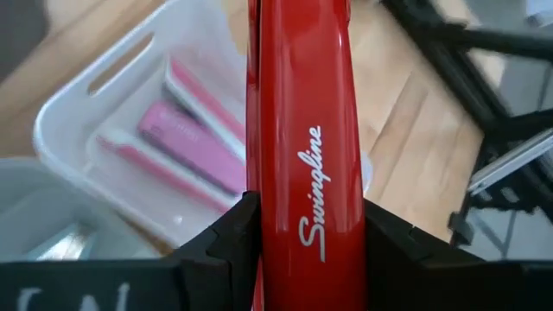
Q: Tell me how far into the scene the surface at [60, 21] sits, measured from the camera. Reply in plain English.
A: Close to 20.9 cm.
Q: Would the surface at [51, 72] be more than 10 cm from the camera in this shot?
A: yes
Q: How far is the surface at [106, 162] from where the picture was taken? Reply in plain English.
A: Looks like 20.7 cm.
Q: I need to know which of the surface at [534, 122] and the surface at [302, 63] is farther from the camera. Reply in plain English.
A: The surface at [534, 122] is deeper.
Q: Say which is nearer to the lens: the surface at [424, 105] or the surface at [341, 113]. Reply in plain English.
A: It's the surface at [341, 113].
